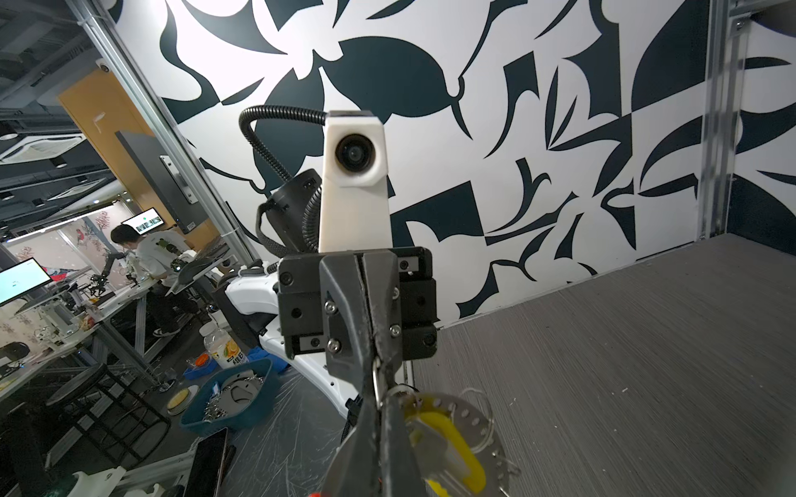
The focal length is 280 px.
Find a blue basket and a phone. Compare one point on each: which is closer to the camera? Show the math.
Blue basket: pixel (247, 418), depth ≈ 66.4 cm
Phone: pixel (205, 478), depth ≈ 57.6 cm
Comparison: 57.6 < 66.4
Closer to the camera: phone
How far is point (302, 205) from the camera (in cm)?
23.8
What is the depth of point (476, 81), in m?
0.54
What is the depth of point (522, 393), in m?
0.49
